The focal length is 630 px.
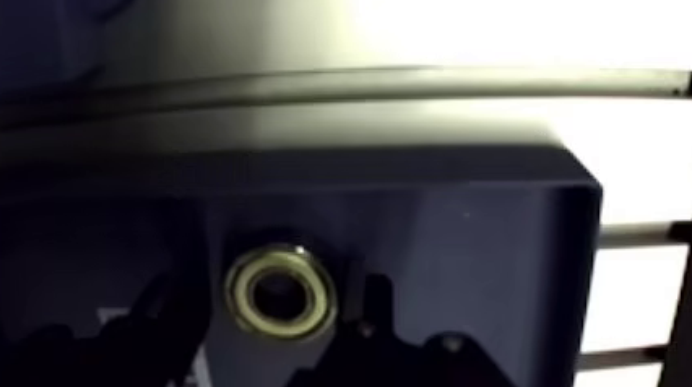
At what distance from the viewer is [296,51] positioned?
6.63 inches

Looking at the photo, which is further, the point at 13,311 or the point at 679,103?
the point at 13,311

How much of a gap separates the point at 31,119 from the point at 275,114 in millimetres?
82

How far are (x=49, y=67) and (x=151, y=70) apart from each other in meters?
0.033

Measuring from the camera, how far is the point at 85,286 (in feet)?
0.633

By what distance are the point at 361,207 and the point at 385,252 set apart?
0.053 feet

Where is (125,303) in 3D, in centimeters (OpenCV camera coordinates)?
(-7.3, 3.6, 19.5)

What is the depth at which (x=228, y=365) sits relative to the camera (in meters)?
0.201

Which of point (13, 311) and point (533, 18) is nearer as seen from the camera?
point (533, 18)

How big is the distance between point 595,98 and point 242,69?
10.1 cm

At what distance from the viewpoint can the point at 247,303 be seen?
0.178 meters

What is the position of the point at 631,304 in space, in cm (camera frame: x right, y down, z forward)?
(9.7, 3.8, 19.4)

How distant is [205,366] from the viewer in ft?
0.661

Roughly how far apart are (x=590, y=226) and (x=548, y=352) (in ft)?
0.187

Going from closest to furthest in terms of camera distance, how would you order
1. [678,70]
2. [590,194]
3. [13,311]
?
[590,194], [678,70], [13,311]

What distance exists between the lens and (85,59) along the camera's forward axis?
0.156 m

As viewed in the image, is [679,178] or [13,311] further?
[13,311]

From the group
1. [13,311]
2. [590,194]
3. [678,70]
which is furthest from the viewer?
[13,311]

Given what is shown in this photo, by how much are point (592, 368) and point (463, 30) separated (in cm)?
12.9

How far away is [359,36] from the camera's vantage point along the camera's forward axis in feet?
0.545

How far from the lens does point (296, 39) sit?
167 mm

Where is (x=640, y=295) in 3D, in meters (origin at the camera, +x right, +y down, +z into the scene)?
(0.100, 0.034, 0.193)

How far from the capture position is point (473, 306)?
0.190m
